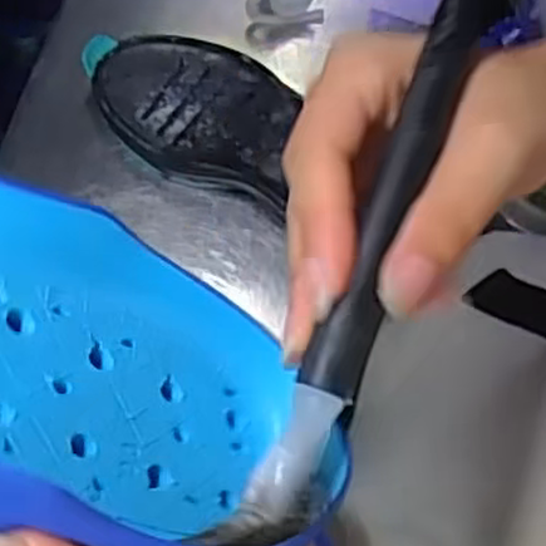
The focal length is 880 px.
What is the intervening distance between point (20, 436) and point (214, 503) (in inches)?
2.16

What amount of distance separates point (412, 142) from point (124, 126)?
34.0cm

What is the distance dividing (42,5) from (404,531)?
0.488m

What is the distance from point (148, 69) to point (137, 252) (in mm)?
361

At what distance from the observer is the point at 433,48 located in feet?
0.779

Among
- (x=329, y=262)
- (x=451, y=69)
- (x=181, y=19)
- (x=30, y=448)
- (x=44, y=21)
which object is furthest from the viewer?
(x=44, y=21)

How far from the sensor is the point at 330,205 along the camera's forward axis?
22.0 centimetres

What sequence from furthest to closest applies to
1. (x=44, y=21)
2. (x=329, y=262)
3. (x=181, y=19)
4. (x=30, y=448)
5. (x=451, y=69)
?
(x=44, y=21), (x=181, y=19), (x=451, y=69), (x=329, y=262), (x=30, y=448)

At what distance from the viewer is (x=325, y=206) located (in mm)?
221

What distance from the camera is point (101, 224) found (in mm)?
214

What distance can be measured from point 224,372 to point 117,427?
4.0 centimetres

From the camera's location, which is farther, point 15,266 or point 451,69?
point 451,69

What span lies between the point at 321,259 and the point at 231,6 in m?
0.437

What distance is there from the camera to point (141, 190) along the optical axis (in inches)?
21.81

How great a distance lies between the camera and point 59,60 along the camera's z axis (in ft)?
1.919

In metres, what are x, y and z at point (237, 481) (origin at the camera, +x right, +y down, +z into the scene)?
(-0.009, 0.055, 0.231)

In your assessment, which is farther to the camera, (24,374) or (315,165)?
(315,165)

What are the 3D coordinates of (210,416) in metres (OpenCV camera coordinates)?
(-0.017, 0.039, 0.237)

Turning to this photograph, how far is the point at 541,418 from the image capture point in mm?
388

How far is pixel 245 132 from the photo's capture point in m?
0.544

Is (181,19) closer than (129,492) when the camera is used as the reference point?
No

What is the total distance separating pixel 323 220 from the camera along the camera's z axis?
0.720ft

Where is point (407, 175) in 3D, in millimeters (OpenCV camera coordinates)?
(35, -25, 231)
